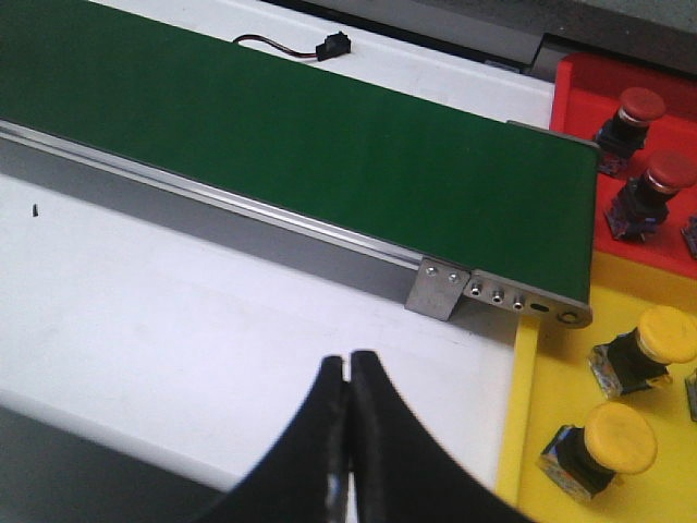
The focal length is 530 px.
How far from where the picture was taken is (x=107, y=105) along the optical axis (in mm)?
402

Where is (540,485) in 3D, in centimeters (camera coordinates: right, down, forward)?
(12.5, 15.0, 34.4)

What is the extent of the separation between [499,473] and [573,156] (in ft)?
0.792

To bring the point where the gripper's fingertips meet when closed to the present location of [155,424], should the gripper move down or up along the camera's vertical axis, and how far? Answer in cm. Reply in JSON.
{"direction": "down", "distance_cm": 8.0}

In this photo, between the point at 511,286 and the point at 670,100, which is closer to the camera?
the point at 511,286

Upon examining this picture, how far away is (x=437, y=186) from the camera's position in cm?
38.8

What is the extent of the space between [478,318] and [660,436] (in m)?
0.141

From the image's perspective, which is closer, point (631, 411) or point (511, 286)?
point (631, 411)

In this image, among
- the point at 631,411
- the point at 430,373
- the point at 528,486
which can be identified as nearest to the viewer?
the point at 631,411

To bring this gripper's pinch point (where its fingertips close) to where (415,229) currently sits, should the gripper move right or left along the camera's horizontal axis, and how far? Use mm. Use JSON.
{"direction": "right", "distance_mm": 45}

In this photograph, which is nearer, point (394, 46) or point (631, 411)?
point (631, 411)

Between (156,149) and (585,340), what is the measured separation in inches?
13.56

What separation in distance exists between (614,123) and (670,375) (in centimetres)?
21.5

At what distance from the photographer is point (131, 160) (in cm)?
37.5

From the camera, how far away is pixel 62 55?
0.429m

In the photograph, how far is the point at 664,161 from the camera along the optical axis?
412 millimetres

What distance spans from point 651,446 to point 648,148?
34.6cm

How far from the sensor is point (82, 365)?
361 millimetres

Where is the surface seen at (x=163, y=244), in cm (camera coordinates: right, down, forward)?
(-14.2, -0.3, 42.2)

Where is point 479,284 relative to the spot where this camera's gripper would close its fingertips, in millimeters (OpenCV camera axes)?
(86, -8, 237)

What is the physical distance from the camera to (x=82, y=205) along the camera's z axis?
436 millimetres

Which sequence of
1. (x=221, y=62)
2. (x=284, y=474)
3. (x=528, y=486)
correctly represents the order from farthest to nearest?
(x=221, y=62)
(x=528, y=486)
(x=284, y=474)

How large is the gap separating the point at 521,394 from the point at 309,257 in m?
0.184

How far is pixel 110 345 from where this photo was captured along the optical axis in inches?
14.58

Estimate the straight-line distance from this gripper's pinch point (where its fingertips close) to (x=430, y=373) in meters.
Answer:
0.277

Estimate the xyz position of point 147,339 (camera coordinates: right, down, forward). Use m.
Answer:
(-0.137, 0.063, 0.376)

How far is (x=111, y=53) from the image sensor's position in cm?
43.5
